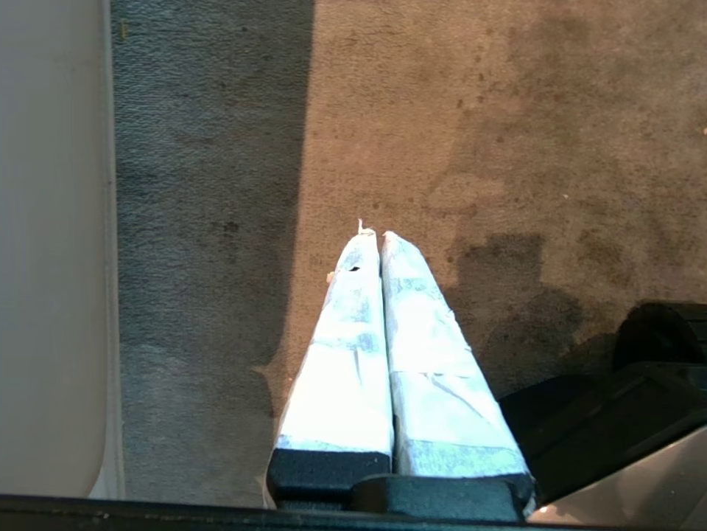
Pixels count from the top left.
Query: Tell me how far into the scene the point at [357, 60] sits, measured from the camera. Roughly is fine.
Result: 47 centimeters from the camera.
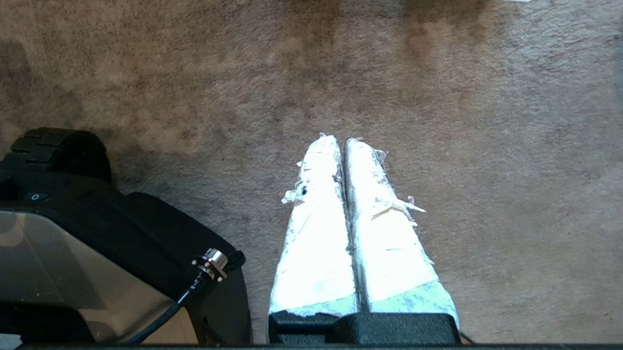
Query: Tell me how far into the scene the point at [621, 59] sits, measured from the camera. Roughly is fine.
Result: 46 centimeters from the camera.
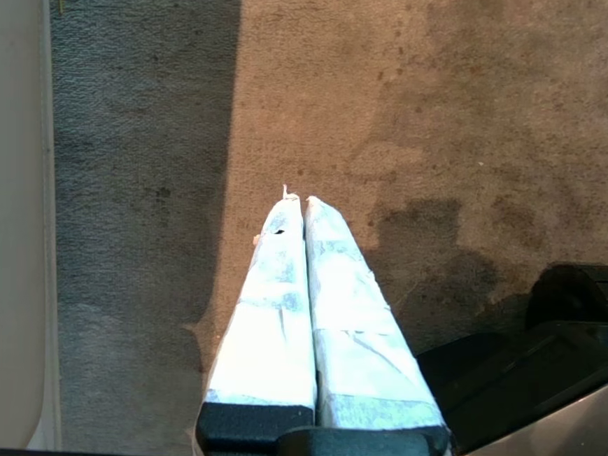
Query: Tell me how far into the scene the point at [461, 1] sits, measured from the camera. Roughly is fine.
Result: 47 centimeters from the camera.
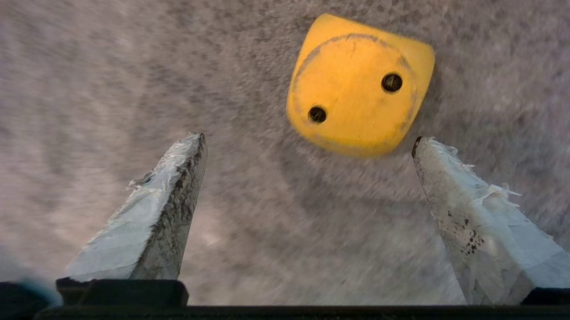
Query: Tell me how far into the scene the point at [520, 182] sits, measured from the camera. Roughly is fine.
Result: 15 centimeters from the camera.
